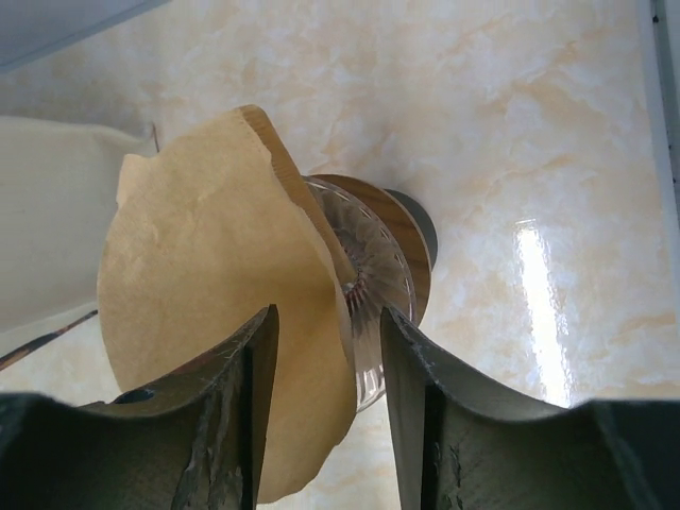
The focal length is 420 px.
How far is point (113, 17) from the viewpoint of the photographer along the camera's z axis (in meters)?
0.376

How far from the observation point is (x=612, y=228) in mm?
292

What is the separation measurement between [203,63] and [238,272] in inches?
10.96

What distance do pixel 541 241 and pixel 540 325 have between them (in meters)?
0.064

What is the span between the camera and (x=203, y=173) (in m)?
0.131

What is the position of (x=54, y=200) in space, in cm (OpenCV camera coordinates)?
(-20.6, -4.2, 29.8)

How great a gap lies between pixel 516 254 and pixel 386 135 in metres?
0.135

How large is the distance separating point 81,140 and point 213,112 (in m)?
0.106

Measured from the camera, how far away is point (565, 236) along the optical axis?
301mm

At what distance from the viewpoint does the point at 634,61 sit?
0.274 m

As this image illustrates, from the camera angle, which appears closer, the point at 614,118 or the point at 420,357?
the point at 420,357

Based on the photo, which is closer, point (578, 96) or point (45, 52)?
point (578, 96)

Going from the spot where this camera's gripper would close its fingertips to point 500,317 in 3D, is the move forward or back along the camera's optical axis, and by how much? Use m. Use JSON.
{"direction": "forward", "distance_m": 0.173}

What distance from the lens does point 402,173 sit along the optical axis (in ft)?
1.072

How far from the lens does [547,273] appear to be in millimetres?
308

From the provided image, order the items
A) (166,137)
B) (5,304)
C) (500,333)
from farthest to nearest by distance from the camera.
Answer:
1. (166,137)
2. (500,333)
3. (5,304)

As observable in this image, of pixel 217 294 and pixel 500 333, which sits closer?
pixel 217 294

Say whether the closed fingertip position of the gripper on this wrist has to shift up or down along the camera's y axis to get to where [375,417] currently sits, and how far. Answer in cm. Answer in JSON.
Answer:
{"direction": "down", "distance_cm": 11.9}

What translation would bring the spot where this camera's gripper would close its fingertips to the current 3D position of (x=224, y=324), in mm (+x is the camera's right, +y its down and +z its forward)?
(-40, 5, 9)

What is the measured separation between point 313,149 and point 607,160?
21.6 cm

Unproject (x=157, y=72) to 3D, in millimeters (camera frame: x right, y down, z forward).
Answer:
(-164, -167, 372)

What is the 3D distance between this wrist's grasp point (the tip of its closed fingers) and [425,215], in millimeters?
196

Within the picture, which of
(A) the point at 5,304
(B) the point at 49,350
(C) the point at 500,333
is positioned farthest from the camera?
(B) the point at 49,350

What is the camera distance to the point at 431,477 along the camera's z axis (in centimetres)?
7.5

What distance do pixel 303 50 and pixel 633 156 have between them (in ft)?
0.839

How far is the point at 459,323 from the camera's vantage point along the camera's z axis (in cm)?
33.2

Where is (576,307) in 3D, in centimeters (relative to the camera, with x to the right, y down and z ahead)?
(17.5, 3.6, 30.6)
